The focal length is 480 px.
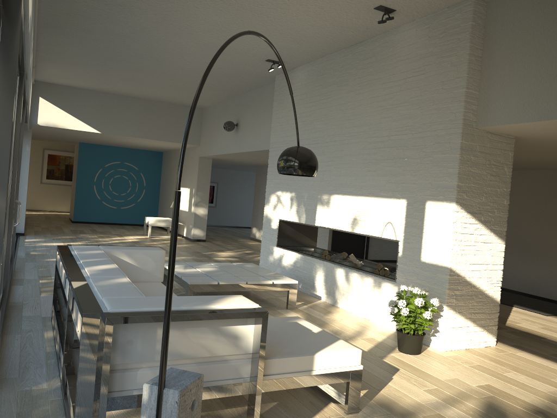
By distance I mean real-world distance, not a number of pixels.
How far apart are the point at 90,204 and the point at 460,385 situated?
11856 millimetres

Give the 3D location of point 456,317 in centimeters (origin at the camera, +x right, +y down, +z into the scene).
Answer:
(156, 100, 422)

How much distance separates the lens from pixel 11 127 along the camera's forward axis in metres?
2.63

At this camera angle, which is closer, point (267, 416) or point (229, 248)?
point (267, 416)

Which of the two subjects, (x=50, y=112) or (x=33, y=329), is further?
(x=50, y=112)

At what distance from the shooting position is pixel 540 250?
7.24 metres

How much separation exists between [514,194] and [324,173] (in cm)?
363

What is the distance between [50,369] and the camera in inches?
120

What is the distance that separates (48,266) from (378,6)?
5267 millimetres

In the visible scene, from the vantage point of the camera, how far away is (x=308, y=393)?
3029mm

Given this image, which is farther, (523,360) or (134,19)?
(134,19)

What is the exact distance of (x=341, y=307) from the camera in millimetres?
5498

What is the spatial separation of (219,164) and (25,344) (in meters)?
10.4

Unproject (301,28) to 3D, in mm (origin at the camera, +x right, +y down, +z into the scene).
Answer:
(251, -1893, 5228)

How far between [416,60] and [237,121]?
488 cm

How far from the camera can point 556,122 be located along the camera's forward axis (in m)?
3.67

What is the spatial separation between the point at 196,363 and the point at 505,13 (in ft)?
12.1

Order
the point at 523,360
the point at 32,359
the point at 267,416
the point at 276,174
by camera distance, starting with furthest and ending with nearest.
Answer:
1. the point at 276,174
2. the point at 523,360
3. the point at 32,359
4. the point at 267,416

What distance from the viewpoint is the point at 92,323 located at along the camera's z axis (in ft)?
6.90

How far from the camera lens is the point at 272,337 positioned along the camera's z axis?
288 centimetres

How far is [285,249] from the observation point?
677 centimetres

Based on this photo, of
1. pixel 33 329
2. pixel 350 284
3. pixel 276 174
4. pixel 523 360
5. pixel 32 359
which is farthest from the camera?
pixel 276 174

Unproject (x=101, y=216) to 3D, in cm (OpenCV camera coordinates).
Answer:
(-491, 38, 1341)
